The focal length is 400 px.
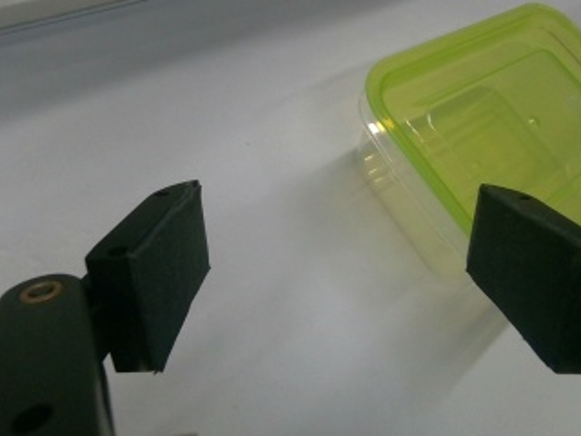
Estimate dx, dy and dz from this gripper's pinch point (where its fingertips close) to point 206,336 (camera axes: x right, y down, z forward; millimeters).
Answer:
(-43, 50, 45)

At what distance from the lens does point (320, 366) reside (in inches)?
6.19

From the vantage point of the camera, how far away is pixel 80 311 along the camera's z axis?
67 mm

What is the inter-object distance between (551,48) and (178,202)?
0.220 m

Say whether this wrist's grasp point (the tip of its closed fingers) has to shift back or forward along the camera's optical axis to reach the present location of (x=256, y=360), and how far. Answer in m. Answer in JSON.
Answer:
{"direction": "forward", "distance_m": 0.046}

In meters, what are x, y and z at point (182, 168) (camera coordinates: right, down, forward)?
(-0.048, -0.022, 0.178)

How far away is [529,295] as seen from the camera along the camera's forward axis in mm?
83

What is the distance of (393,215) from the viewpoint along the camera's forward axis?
0.194 metres

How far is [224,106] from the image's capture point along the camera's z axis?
196 mm

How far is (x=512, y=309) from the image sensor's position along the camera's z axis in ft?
0.292

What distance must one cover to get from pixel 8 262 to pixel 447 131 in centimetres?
20.8

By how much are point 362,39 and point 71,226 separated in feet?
0.621

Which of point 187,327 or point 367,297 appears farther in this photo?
point 367,297

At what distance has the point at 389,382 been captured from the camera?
16.1cm

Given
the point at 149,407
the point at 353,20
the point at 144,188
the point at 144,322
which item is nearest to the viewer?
the point at 144,322

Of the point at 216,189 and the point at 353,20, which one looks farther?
the point at 353,20

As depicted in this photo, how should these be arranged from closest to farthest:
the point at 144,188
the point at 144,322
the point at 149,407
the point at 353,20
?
the point at 144,322
the point at 149,407
the point at 144,188
the point at 353,20

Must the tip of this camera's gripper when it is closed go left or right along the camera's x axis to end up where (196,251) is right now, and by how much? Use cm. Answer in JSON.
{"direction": "left", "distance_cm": 3.4}

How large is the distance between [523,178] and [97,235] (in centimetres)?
21.2

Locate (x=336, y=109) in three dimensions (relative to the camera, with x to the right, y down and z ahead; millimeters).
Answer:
(25, -58, 212)

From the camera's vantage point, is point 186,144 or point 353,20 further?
point 353,20

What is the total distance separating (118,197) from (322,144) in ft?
0.321

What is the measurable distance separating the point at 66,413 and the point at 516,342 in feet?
0.630

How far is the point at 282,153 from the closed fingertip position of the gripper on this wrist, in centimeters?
9.1

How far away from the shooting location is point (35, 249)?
5.99 inches

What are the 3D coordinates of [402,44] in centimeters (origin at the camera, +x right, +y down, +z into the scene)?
(7.1, -11.0, 24.5)

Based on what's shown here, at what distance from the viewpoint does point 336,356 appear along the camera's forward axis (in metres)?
0.160
